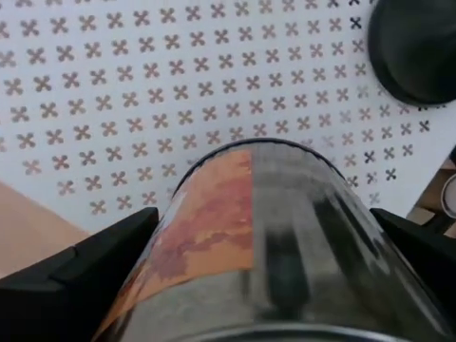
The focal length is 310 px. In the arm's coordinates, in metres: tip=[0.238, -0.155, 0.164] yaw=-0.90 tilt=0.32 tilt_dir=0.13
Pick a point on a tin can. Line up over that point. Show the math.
Tin can: at (273, 265)
Going straight down, the gripper lands at: (266, 221)
Gap right in the picture ≈ -0.012 m, ignoring height (the point only appears right of the landing spot because of the viewpoint)
Gap up in the picture ≈ 0.006 m, ignoring height (the point only appears below the landing spot because of the viewpoint)
Picture right, in the arm's axes = (cos(yaw), sin(yaw)) = (cos(-0.90), sin(-0.90)) = (0.622, -0.783)
Picture up, in the arm's axes = (-sin(yaw), cos(yaw)) = (0.783, 0.622)
Move = gap right × picture right + gap up × picture up = -0.012 × (0.622, -0.783) + 0.006 × (0.783, 0.622) = (-0.003, 0.013) m
New position = tip + move = (0.238, -0.155) + (-0.003, 0.013) = (0.235, -0.142) m
Length of the move = √((-0.003)² + 0.013²) = 0.013 m
Lined up before moving (within 0.02 m)? 0.013 < 0.02, so yes
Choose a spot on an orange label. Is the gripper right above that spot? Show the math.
Orange label: at (201, 246)
Going straight down, the gripper lands at: (266, 221)
Gap right in the picture ≈ -0.024 m
Gap up in the picture ≈ 0.006 m, ignoring height (the point only appears below the landing spot because of the viewpoint)
Picture right, in the arm's axes = (cos(yaw), sin(yaw)) = (cos(-0.90), sin(-0.90)) = (0.622, -0.783)
Picture up, in the arm's axes = (-sin(yaw), cos(yaw)) = (0.783, 0.622)
Move = gap right × picture right + gap up × picture up = -0.024 × (0.622, -0.783) + 0.006 × (0.783, 0.622) = (-0.010, 0.023) m
New position = tip + move = (0.238, -0.155) + (-0.010, 0.023) = (0.228, -0.132) m
Length of the move = √((-0.010)² + 0.023²) = 0.025 m
Lined up (within 0.02 m)? 0.025 ≥ 0.02, so no
